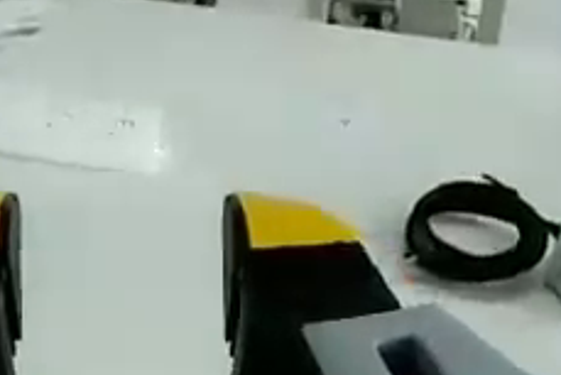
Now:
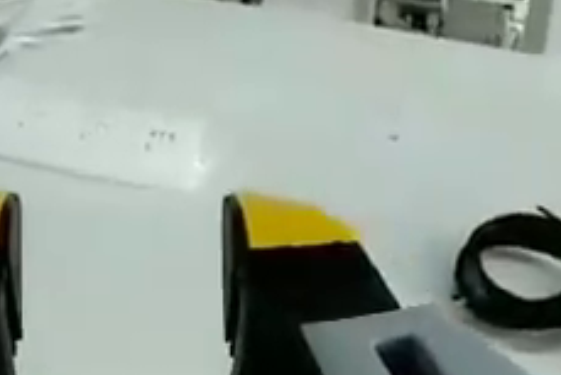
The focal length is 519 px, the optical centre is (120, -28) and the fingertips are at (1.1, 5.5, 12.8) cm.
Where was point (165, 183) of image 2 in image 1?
[128, 167]
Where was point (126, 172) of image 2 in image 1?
[91, 158]
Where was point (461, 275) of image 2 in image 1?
[411, 237]
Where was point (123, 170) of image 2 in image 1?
[89, 156]
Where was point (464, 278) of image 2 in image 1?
[414, 239]
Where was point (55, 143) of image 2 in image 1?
[24, 134]
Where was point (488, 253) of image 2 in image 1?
[436, 218]
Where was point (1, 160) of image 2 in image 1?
out of view
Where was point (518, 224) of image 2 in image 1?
[464, 191]
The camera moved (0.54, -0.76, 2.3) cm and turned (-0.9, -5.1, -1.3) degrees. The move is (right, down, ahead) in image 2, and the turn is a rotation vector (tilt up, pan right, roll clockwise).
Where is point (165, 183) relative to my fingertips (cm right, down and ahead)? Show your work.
Same point in image 1: (128, 167)
Lens distortion: too large to triangulate
Depth by eye: about 32.3 cm
Right of the camera: about 3.0 cm
Down from the camera: about 14.0 cm
Offset = (right, down, depth) - fingertips = (3.0, 14.0, 32.3) - (1.1, 5.5, 12.8) = (1.9, 8.5, 19.5) cm
Would the fingertips close on that exact spot? no
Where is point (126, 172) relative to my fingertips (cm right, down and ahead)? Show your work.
Same point in image 1: (91, 158)
Lens distortion: too large to triangulate
Depth by eye: about 32.3 cm
Right of the camera: about 0.4 cm
Down from the camera: about 13.2 cm
Offset = (right, down, depth) - fingertips = (0.4, 13.2, 32.3) - (1.1, 5.5, 12.8) = (-0.7, 7.7, 19.5) cm
Would the fingertips close on that exact spot? no
